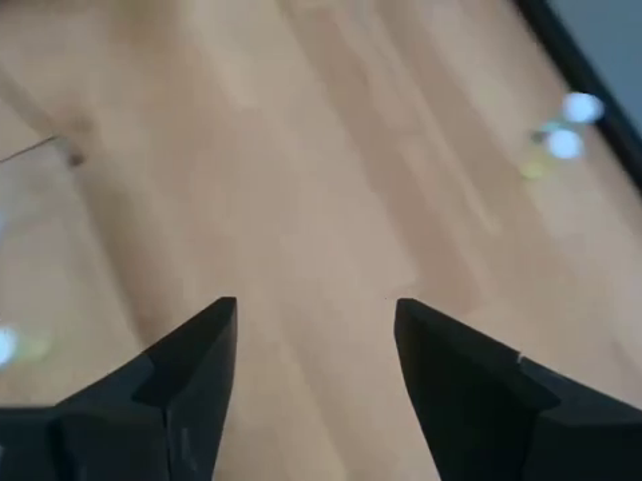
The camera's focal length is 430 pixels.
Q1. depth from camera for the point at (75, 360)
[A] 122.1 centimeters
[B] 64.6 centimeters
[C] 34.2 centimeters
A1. [C] 34.2 centimeters

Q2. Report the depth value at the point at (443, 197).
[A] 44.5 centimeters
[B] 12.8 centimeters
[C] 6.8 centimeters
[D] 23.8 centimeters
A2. [A] 44.5 centimeters

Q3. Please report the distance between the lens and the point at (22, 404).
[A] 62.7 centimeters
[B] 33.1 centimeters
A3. [B] 33.1 centimeters

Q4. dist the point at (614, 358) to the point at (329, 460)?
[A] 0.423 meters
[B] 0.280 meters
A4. [B] 0.280 meters

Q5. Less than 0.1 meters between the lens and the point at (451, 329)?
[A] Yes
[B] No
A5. [A] Yes

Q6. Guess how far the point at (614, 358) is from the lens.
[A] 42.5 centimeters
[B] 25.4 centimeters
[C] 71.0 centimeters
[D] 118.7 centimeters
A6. [A] 42.5 centimeters

